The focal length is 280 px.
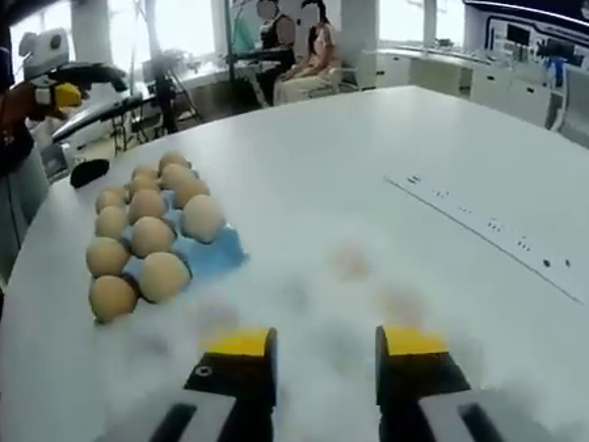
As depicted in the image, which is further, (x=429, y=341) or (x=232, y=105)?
(x=232, y=105)

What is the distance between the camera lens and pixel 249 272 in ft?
0.654

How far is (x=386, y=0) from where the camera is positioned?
3.881 meters

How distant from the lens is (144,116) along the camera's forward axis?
6.402ft

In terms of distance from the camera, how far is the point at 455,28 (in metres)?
4.574

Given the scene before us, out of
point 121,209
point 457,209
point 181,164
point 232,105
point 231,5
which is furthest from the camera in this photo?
point 232,105

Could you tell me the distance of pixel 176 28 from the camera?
3.149 meters

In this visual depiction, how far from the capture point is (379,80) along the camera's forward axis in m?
2.938

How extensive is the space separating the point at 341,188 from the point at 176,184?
0.655 ft

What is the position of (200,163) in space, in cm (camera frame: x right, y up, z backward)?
(-16.1, 9.4, -44.2)

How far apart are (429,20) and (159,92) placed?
6557mm

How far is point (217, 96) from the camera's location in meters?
2.073

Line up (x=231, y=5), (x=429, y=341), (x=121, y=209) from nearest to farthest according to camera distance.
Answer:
(x=429, y=341) → (x=121, y=209) → (x=231, y=5)

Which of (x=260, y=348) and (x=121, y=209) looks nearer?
(x=260, y=348)

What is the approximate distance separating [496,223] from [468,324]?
14.5 centimetres

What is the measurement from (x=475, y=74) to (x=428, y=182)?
2.442 m

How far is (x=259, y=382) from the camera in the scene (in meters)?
0.077

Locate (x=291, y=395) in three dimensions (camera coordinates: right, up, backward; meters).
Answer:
(-0.004, -0.097, -0.131)

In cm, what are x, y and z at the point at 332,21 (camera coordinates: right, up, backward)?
(49.3, 299.1, -333.8)

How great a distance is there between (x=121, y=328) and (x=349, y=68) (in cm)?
254.2

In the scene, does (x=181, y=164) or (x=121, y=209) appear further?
(x=181, y=164)

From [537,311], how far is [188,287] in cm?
28.1

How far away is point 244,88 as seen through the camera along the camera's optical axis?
205.5cm
